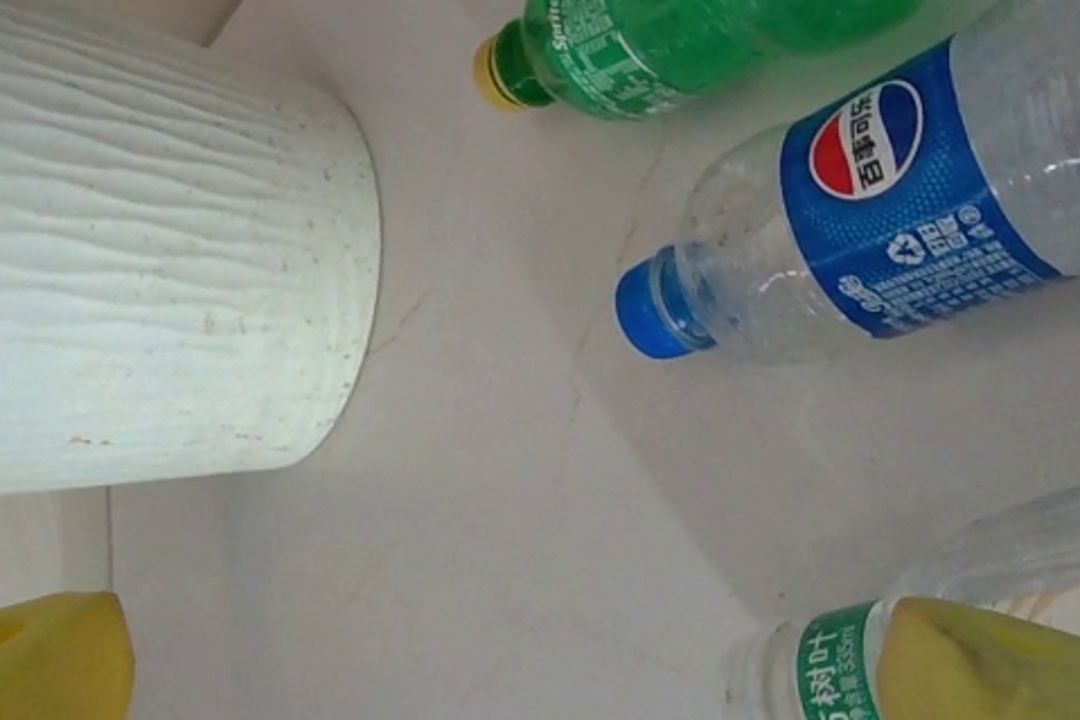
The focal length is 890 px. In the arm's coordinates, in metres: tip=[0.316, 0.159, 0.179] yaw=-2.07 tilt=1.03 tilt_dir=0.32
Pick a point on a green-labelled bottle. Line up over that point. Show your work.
Green-labelled bottle: pixel (835, 703)
Where the gripper would land: (1073, 549)
Offset right in the image ≈ -0.034 m
Offset up in the image ≈ -0.032 m
Image right, in the arm's axes = (cos(yaw), sin(yaw)) = (cos(-2.07), sin(-2.07)) = (-0.479, -0.878)
Image up, in the arm's axes = (-sin(yaw), cos(yaw)) = (0.878, -0.479)
Move = offset right * image right + offset up * image up = -0.034 * (-0.479, -0.878) + (-0.032) * (0.878, -0.479) = (-0.012, 0.045) m
Target = tip + move = (0.316, 0.159) + (-0.012, 0.045) = (0.304, 0.204) m
Distance to move = sqrt((-0.012)^2 + 0.045^2) = 0.047 m
Already lined up (within 0.02 m)? 0.047 >= 0.02, so no
